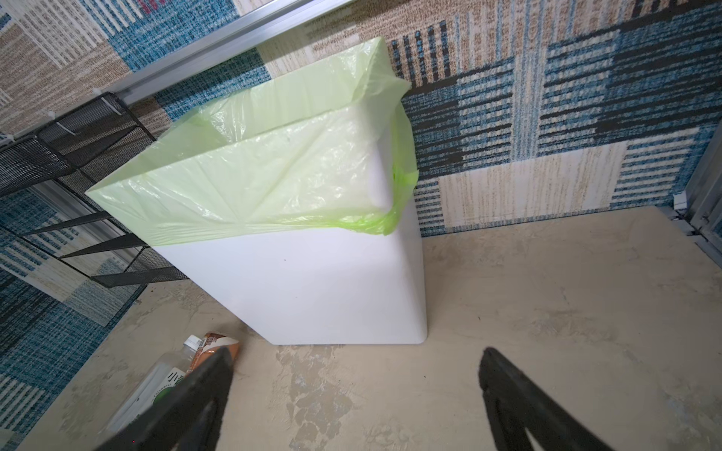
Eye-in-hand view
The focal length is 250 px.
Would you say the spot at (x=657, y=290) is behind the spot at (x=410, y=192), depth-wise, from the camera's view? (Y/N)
Y
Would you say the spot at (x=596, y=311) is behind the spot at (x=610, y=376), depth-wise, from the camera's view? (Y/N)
Y
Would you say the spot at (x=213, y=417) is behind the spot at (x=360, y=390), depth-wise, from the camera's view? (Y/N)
N
